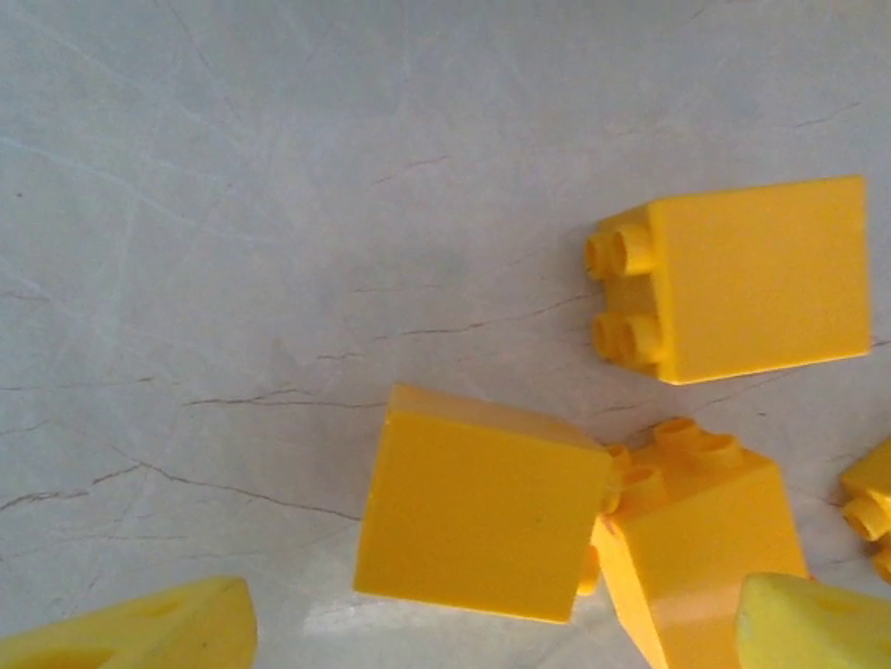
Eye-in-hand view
Find the true width of the yellow brick at <739, 281>.
3.1 centimetres

